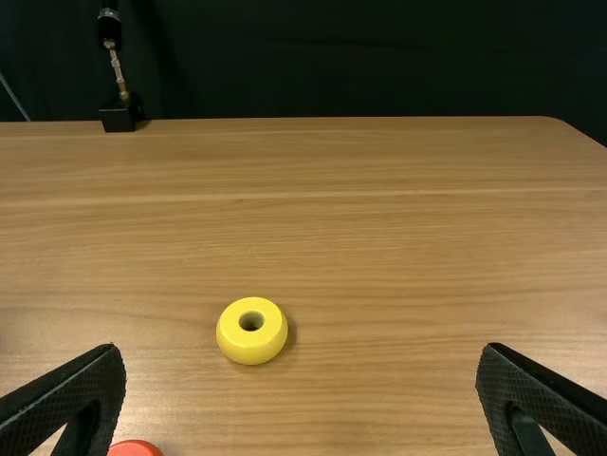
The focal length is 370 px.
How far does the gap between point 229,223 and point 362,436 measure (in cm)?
23.0

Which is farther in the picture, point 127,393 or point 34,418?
point 127,393

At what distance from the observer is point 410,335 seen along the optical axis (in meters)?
0.27

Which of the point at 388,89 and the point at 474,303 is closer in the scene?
the point at 474,303

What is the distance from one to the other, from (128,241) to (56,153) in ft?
0.82

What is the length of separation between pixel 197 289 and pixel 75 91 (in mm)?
563

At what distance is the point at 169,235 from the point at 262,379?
181mm

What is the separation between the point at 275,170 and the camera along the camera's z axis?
1.499 feet

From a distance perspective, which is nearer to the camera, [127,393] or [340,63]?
[127,393]

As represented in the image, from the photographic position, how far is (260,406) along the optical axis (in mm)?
225

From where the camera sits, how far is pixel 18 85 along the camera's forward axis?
0.66m

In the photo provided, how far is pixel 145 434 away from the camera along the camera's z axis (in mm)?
211

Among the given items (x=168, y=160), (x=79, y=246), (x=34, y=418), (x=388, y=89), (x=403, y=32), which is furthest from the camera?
(x=388, y=89)

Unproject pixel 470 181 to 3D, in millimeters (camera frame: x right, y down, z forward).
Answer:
(206, -57, 436)

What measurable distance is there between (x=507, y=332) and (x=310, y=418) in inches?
6.24

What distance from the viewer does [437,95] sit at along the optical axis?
649 millimetres

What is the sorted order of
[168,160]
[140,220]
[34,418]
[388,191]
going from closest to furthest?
[34,418] < [140,220] < [388,191] < [168,160]

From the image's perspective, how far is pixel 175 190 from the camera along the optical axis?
0.42m

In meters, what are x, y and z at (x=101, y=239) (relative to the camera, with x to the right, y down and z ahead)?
(-0.188, 0.010, 0.351)

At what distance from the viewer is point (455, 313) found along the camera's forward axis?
28.3 centimetres

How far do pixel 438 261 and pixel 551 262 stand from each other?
4.02 inches

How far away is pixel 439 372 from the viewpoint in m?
0.24

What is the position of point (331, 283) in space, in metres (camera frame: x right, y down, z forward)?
(0.028, 0.045, 0.306)
